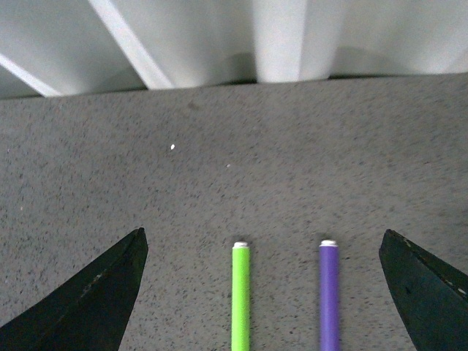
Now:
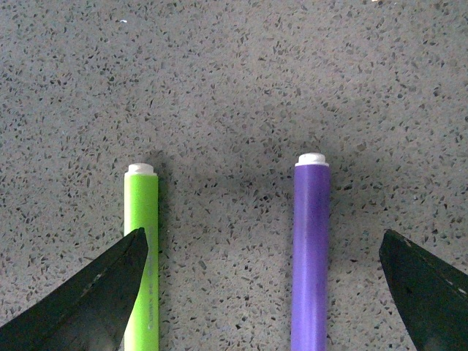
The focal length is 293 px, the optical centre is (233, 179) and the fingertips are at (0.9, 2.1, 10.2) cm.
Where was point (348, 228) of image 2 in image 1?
[348, 280]
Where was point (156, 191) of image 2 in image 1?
[248, 257]
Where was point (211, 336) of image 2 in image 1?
[276, 337]
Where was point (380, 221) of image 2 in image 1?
[366, 276]
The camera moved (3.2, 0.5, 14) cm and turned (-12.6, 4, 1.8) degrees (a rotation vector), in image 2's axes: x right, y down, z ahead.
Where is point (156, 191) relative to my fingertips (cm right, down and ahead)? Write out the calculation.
In image 1: (248, 257)
Lens distortion: small
With the camera's turn undone = (248, 257) rotated by (12.6, -4, -1.8) degrees = (229, 191)
Parallax in x = 229 - 156 = 73 px
Pixels from centre = 229 - 233 = -4 px
Depth = (focal length · move right - pixels from centre · move ahead) / parallax = (293 · 3.2 - (-4) · 14) / 73 = (937.6 - (-56)) / 73 = 993.6 / 73 = 13.6 cm
Right of the camera = (x - centre x) · depth / focal length = (156 - 233) · 13.6 / 293 = -3.6 cm
Down from the camera = (y - centre y) · depth / focal length = (191 - 179) · 13.6 / 293 = 0.6 cm
From the fingertips = (right, down, depth) - fingertips = (-3.6, 0.6, 13.6) - (0.9, 2.1, 10.2) = (-4.5, -1.5, 3.4) cm
Between the fingers? no
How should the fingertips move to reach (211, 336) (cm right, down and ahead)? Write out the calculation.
In image 1: (276, 337)
Lens distortion: small
With the camera's turn undone = (276, 337) rotated by (12.6, -4, -1.8) degrees = (256, 260)
Parallax in y = 260 - 336 = -76 px
Pixels from centre = 260 - 179 = 81 px
Depth = (focal length · move down - pixels from centre · move ahead) / parallax = (293 · 0.5 - 81 · 14) / (-76) = (146.5 - 1134) / (-76) = -987.5 / (-76) = 13.0 cm
Right of the camera = (x - centre x) · depth / focal length = (211 - 233) · 13.0 / 293 = -1.0 cm
Down from the camera = (y - centre y) · depth / focal length = (336 - 179) · 13.0 / 293 = 7.0 cm
From the fingertips = (right, down, depth) - fingertips = (-1.0, 7.0, 13.0) - (0.9, 2.1, 10.2) = (-1.9, 4.9, 2.8) cm
Between the fingers? no
